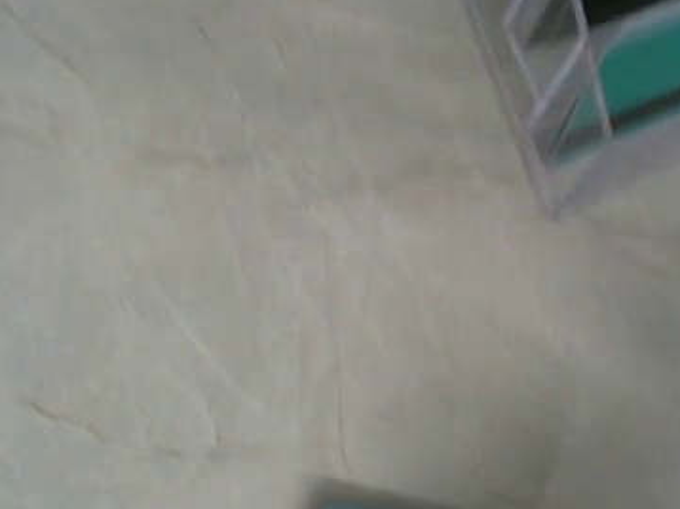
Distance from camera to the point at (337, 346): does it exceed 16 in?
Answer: no
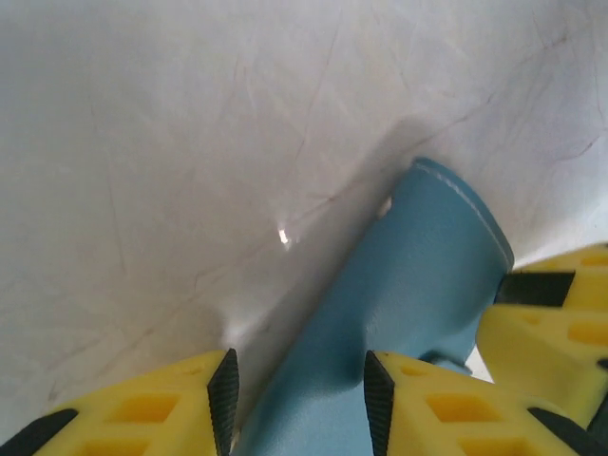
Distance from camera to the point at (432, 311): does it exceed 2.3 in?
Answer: yes
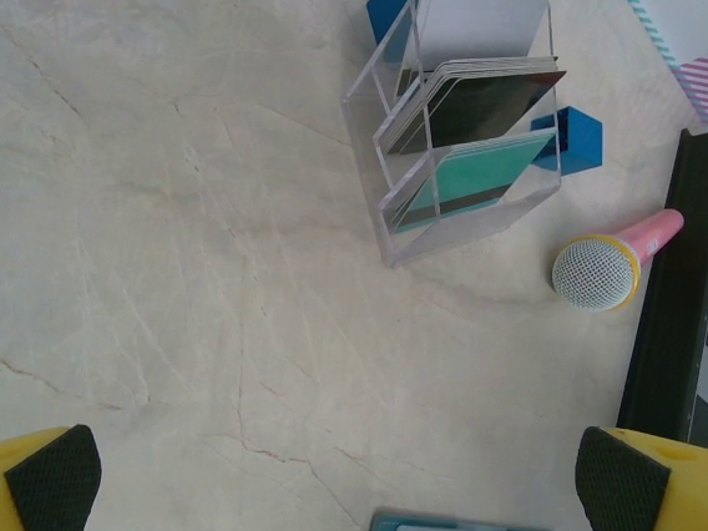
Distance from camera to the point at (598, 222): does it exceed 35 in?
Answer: no
